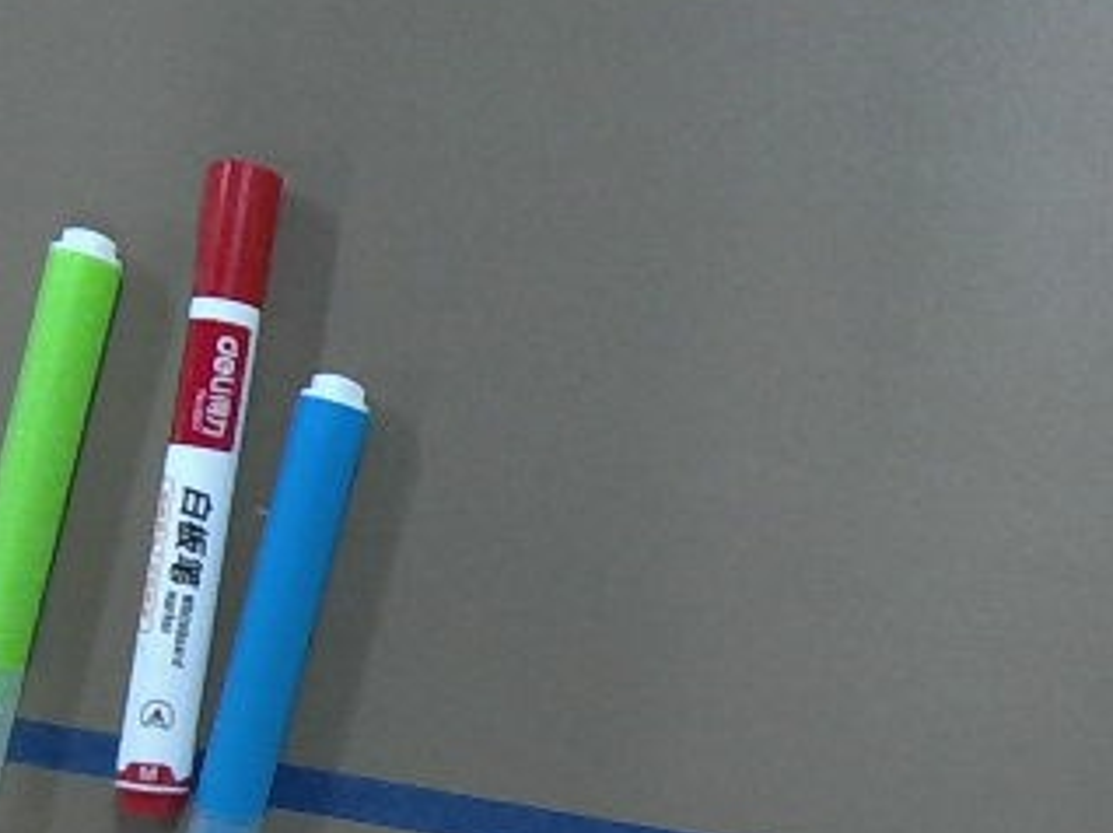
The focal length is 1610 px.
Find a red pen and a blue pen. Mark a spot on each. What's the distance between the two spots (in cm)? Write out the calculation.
Red pen: pixel (239, 208), depth ≈ 35.3 cm
Blue pen: pixel (334, 407), depth ≈ 35.0 cm
Gap across the image ≈ 4.9 cm
Depth gap = 35.3 − 35.0 = 0.3 cm
Distance = √(gap across the image² + depth gap²) = √(4.9² + 0.3²) = 4.9 cm
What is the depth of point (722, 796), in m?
0.359
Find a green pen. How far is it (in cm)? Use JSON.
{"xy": [75, 295], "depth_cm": 35.5}
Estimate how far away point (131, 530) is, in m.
0.364
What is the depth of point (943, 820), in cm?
35.8
